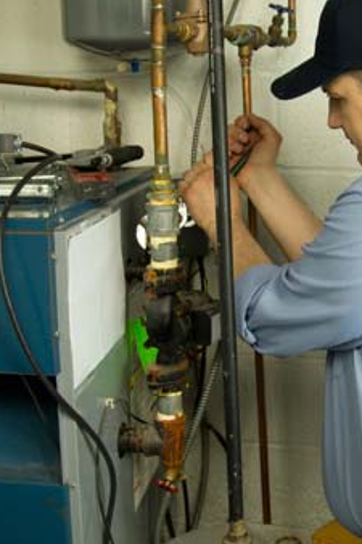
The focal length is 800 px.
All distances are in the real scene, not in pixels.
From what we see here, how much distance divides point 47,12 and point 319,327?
119 cm

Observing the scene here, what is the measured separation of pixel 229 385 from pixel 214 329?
123 mm

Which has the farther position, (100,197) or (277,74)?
(277,74)

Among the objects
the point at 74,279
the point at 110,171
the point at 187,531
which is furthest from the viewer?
the point at 187,531

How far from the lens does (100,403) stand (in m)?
1.37

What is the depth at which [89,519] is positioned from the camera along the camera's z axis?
1.34 metres

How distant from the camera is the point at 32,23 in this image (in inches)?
75.5

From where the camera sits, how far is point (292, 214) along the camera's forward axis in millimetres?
1484

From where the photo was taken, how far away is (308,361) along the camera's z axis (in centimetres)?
195

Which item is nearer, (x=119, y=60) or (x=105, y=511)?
(x=105, y=511)

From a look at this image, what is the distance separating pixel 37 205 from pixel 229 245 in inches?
11.8

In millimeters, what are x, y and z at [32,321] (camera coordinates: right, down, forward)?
(-216, 70, 1201)

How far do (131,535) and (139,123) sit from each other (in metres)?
0.93

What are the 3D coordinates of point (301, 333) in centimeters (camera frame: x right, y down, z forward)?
(17, 9, 113)

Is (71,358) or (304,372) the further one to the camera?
(304,372)

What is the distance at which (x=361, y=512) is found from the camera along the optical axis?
118 cm

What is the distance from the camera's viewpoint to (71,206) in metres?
1.29

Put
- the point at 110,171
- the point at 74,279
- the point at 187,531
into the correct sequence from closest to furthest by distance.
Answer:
1. the point at 74,279
2. the point at 110,171
3. the point at 187,531

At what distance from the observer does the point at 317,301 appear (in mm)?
1087

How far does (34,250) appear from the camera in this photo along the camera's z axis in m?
1.17

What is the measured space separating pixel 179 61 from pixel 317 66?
726mm

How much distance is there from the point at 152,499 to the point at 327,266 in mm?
923

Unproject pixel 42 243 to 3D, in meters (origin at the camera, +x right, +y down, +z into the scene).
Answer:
(-0.20, -0.04, 1.17)
